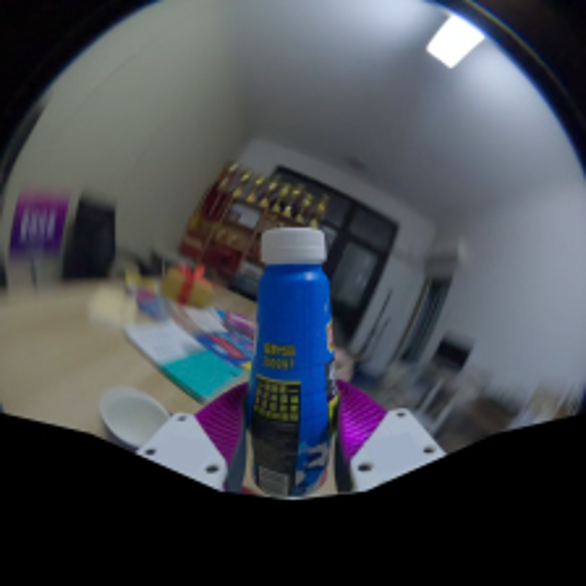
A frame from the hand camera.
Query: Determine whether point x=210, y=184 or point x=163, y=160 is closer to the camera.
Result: point x=163, y=160
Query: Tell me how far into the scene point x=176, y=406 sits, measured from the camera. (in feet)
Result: 1.0
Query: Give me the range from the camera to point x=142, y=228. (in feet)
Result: 7.3
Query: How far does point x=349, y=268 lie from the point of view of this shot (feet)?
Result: 12.7
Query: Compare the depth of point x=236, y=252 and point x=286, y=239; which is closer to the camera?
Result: point x=286, y=239
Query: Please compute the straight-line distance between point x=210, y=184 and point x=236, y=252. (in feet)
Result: 4.1
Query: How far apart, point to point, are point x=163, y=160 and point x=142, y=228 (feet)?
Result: 2.8
